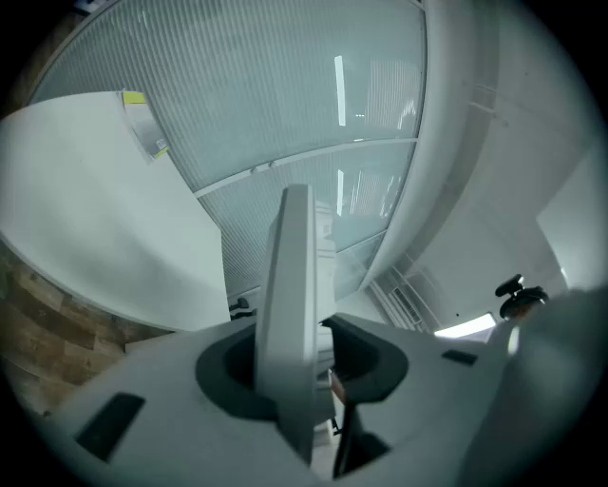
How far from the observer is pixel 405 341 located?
0.052 metres

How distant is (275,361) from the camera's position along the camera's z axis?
50 mm

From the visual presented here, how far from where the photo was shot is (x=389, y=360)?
0.047m

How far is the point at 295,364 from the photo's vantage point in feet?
0.164
